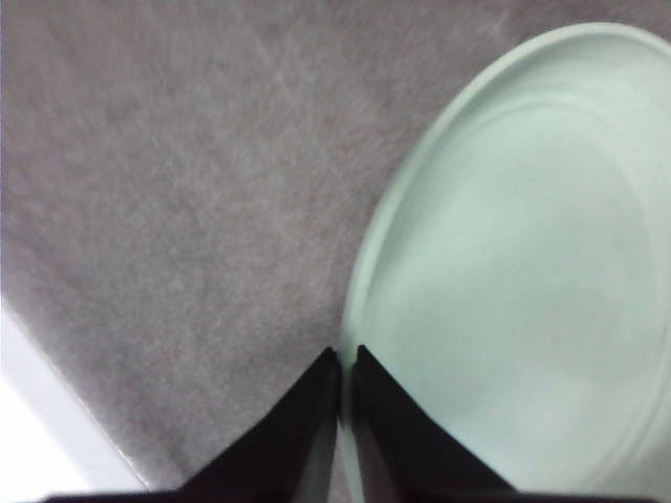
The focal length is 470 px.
Question: How far into the scene is the spot at <630, 318>, counting from the camera?
Answer: 188 mm.

Question: Is the spot at <43, 64> nearer than 300 mm to the camera or not?
Answer: Yep.

Question: Depth of the spot at <89, 270> from the viewer?
Answer: 194 mm.

Question: I'd like the distance from the camera to the spot at <324, 34>.
Answer: 196 mm.

Question: camera to the spot at <519, 363> distance pls
Answer: 172 mm.

Question: Is the gap between the camera and the spot at <622, 167> smaller than 100 mm?
Answer: Nope.

Question: How far does the spot at <532, 247> lie from the point of view of this shot?
Answer: 168 mm.

